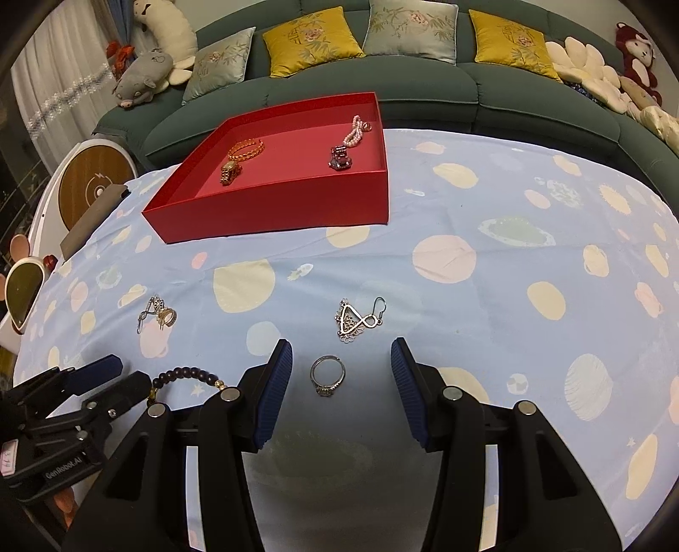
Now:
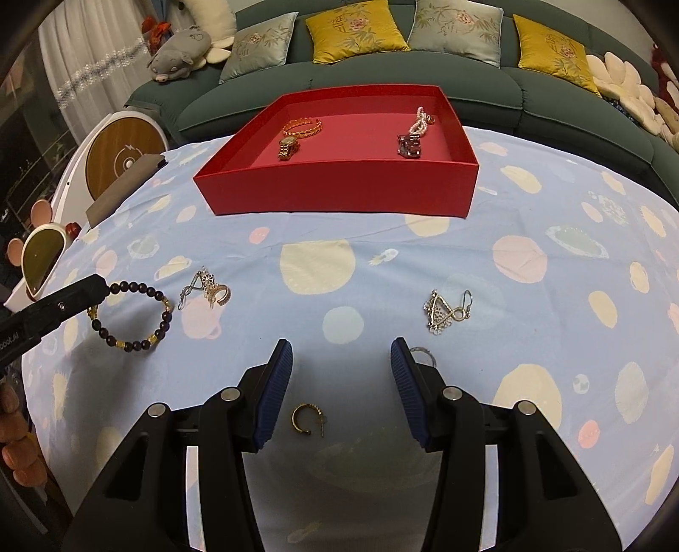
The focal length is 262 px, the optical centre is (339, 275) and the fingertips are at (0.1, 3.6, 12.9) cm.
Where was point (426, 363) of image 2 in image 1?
[337, 371]
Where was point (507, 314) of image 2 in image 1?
[425, 317]
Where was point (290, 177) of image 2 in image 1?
[228, 203]
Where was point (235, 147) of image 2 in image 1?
[180, 177]
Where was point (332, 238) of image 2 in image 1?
[256, 258]
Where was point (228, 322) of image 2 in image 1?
[174, 342]
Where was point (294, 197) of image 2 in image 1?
[232, 221]
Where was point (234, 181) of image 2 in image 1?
[178, 211]
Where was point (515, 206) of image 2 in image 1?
[443, 204]
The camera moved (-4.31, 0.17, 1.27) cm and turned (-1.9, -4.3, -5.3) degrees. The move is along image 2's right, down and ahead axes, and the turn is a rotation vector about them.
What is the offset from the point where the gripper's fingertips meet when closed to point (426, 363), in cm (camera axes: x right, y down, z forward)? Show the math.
In image 1: (337, 371)
Lens distortion: too large to triangulate
Depth ~ 13.1 cm
Right of the camera ~ 4.7 cm
Down from the camera ~ 4.8 cm
Offset = (right, down, depth) - fingertips = (4.7, 4.8, 13.1) - (0.1, 3.6, 12.9) = (4.6, 1.2, 0.2) cm
Between the fingers? maybe
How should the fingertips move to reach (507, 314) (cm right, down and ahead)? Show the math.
In image 1: (425, 317)
Lens distortion: too large to triangulate
Depth ~ 13.7 cm
Right of the camera ~ 10.4 cm
Down from the camera ~ 2.4 cm
Offset = (right, down, depth) - fingertips = (10.4, 2.4, 13.7) - (0.1, 3.6, 12.9) = (10.3, -1.2, 0.8) cm
Between the fingers? no
